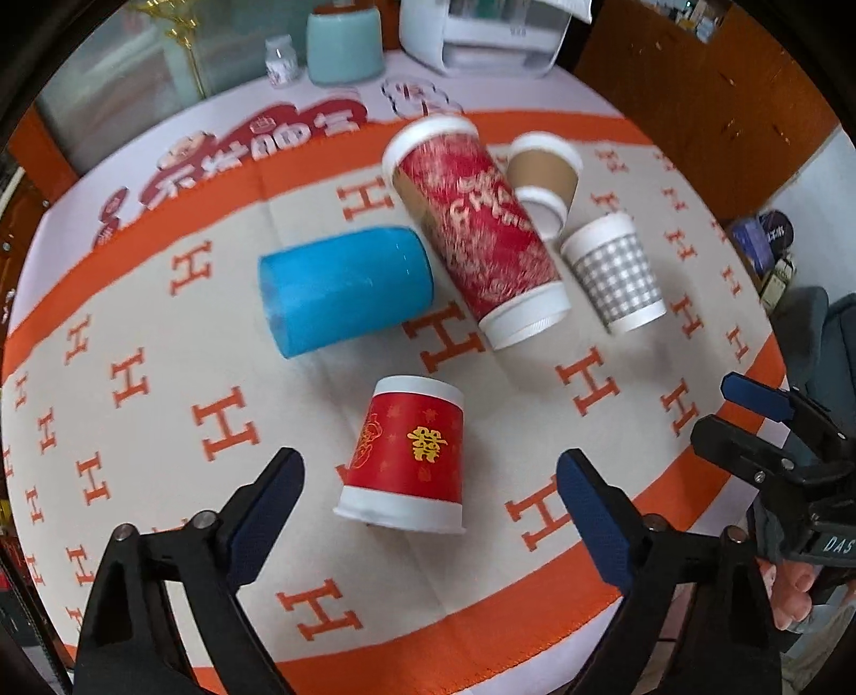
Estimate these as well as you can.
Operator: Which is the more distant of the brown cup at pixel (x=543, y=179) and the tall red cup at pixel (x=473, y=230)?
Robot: The brown cup.
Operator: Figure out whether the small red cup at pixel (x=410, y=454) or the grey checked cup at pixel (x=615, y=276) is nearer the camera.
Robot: The small red cup.
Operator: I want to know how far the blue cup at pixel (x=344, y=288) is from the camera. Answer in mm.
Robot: Around 182 mm.
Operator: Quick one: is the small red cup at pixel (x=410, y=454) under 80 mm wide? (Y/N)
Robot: Y.
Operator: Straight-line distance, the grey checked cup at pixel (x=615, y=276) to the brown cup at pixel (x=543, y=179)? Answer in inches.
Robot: Around 3.9 in.
